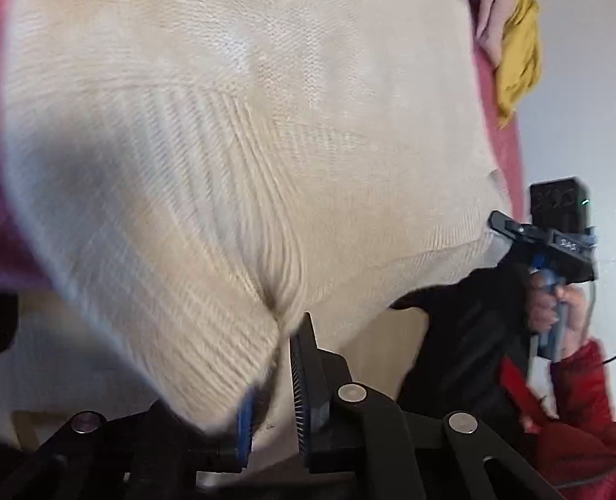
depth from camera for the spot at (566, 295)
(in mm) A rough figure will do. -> ~298 millimeters
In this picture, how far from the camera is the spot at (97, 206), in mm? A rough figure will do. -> ~84 millimeters
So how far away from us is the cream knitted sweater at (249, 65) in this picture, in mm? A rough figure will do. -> ~125 millimeters
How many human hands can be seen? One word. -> One
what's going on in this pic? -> Black gripper jaws are at the edge of a pale knitted garment while someone in red sleeves holds another gripper device near its other side.
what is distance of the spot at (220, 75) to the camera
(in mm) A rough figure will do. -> ~111 millimeters
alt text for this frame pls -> A cream ribbed knit garment is spread over a pink surface, with black gripper jaws at its lower edge and a hand-held gripper at its right.
